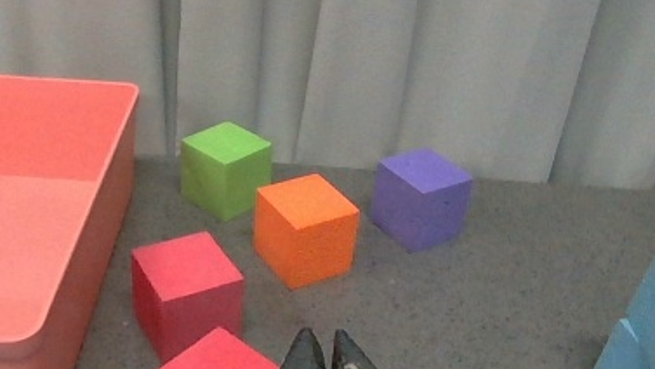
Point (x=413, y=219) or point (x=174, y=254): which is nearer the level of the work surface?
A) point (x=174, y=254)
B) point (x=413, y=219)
B
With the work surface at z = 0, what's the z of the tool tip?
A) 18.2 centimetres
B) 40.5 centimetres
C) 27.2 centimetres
C
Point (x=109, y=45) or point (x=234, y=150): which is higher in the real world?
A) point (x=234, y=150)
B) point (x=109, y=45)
B
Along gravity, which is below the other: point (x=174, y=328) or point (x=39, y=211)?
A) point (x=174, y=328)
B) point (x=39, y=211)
B
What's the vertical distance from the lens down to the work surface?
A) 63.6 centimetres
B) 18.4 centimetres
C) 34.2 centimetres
C
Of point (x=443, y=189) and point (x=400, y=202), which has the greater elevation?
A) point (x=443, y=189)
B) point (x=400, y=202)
A
